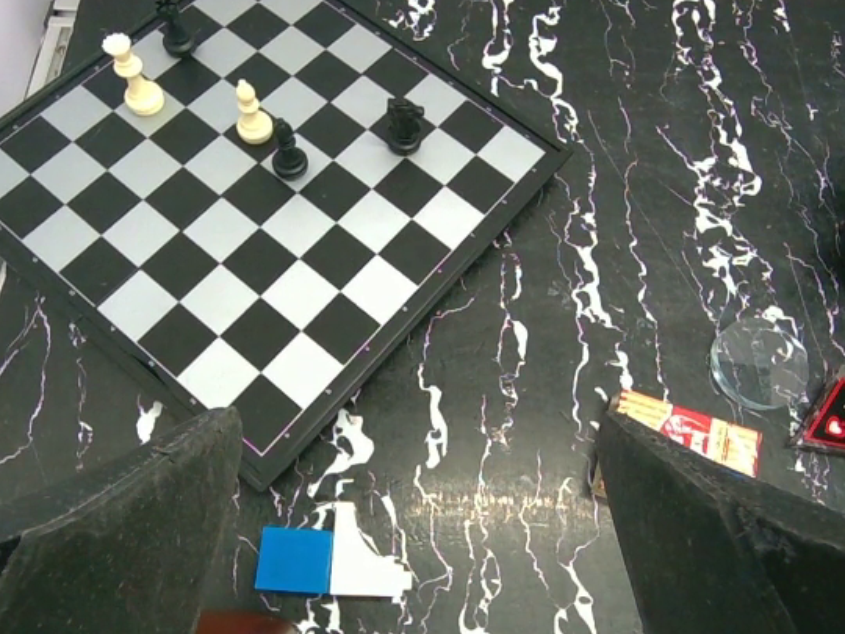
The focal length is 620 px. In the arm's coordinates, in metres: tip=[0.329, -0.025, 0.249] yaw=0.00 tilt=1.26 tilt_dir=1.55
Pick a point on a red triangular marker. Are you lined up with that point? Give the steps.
Red triangular marker: pixel (839, 425)
Going straight down, the gripper lands at: (393, 529)
Offset right in the picture ≈ 0.289 m
Offset up in the picture ≈ 0.066 m
Picture right, in the arm's axes = (cos(yaw), sin(yaw)) = (cos(0.00), sin(0.00)) = (1.000, 0.000)
Picture up, in the arm's axes = (-sin(yaw), cos(yaw)) = (0.000, 1.000)
Move = offset right × picture right + offset up × picture up = 0.289 × (1.000, 0.000) + 0.066 × (0.000, 1.000) = (0.289, 0.066) m
Goal = tip + move = (0.329, -0.025) + (0.289, 0.066) = (0.618, 0.041) m
Length of the move = √(0.289² + 0.066²) = 0.296 m
Lined up (within 0.02 m)? 0.296 ≥ 0.02, so no
